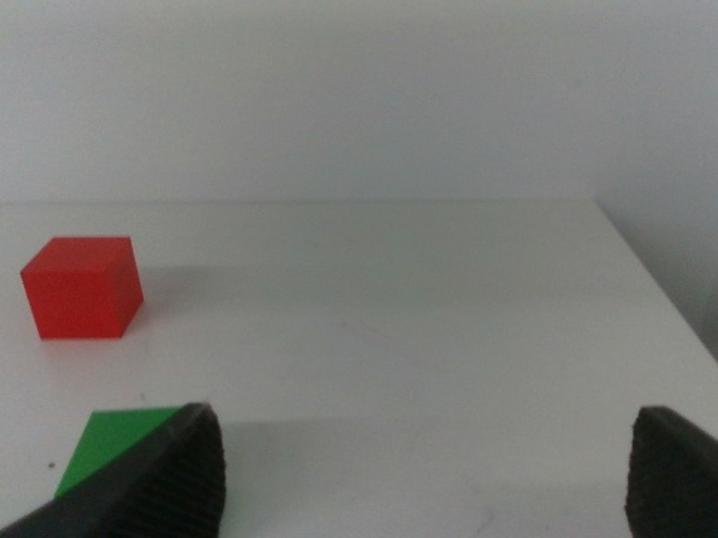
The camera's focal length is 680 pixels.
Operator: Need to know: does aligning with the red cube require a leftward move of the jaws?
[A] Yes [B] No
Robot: A
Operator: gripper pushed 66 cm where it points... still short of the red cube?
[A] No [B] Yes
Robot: A
